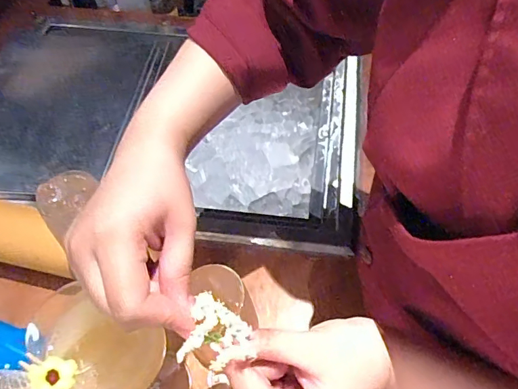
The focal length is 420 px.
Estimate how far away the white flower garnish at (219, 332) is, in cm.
25.0
